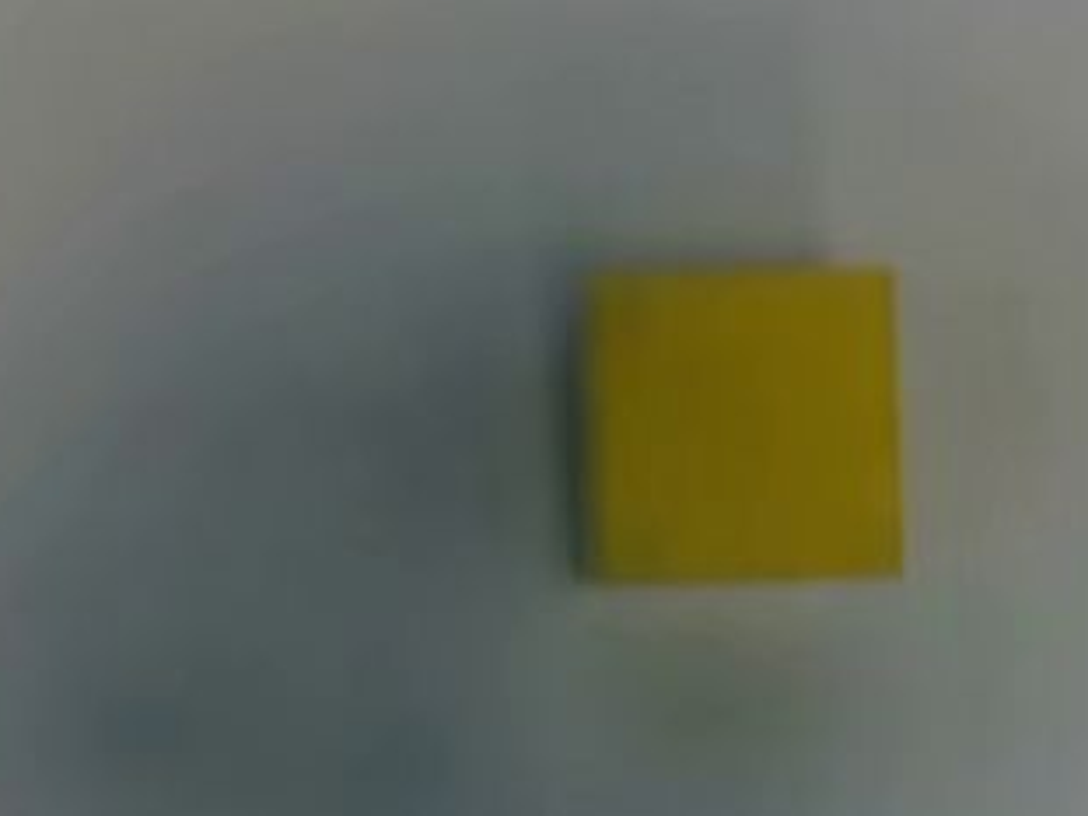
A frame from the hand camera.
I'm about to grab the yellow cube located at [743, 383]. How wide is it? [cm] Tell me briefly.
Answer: The span of the yellow cube located at [743, 383] from edge to edge is 4.0 centimetres.
